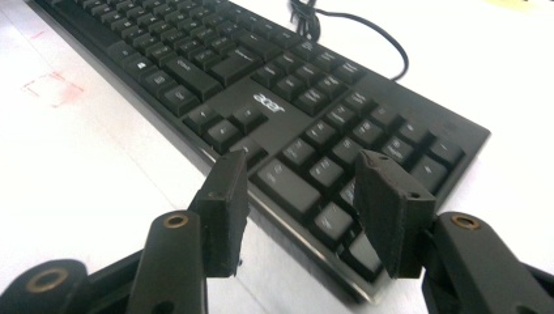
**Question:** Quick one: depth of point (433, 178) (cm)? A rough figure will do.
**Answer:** 14 centimeters.

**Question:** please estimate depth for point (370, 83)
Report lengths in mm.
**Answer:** Depth: 191 millimeters.

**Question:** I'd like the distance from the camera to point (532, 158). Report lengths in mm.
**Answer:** It's about 178 millimeters away.

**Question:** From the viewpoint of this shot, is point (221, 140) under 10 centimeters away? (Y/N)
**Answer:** N.

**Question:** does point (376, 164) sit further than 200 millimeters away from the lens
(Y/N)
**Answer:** N.

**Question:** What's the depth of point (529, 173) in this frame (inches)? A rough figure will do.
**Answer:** Its depth is about 7 inches.

